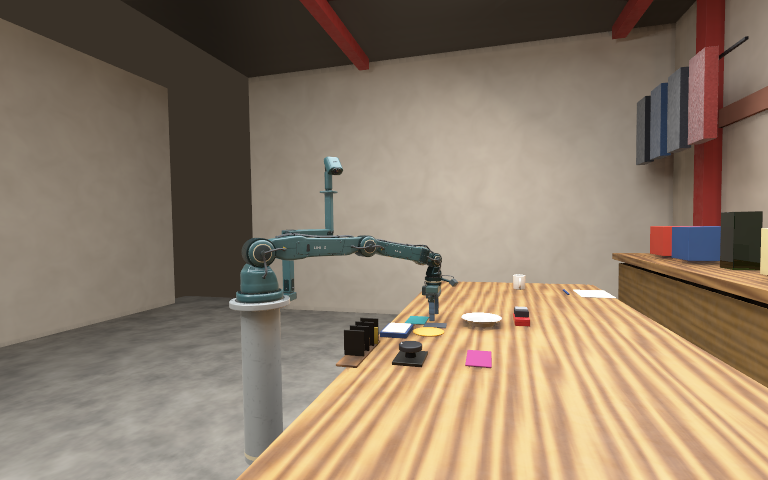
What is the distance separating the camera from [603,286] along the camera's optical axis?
4284mm

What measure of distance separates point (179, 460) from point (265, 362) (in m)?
1.226

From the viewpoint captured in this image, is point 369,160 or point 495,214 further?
point 369,160

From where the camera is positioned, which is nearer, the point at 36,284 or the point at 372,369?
the point at 372,369

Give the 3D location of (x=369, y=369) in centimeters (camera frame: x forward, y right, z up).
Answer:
(104.5, -3.9, -34.9)

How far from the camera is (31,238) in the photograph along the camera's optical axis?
4023 millimetres

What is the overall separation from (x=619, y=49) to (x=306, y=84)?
12.026 ft

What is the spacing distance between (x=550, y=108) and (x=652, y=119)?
1.084 metres

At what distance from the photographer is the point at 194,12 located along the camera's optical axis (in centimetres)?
368.6

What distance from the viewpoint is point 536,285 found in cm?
240.0

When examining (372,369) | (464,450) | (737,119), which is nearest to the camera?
(464,450)

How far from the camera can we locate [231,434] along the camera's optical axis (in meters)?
2.130

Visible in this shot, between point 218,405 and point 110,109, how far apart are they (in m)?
4.316

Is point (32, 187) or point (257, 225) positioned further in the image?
point (257, 225)

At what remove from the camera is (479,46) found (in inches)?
176.34

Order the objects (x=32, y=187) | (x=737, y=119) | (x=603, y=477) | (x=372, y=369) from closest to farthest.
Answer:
(x=603, y=477), (x=372, y=369), (x=737, y=119), (x=32, y=187)

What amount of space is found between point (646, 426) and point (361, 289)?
4.369 m

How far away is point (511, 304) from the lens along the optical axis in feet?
6.075

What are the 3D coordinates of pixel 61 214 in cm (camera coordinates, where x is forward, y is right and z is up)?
(430.6, -358.0, 28.3)

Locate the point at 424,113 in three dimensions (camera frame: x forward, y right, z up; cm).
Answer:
(471.7, 49.3, 153.9)

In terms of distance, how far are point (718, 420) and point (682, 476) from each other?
0.255m

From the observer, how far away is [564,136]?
4324mm

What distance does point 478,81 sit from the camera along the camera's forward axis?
453.8 cm
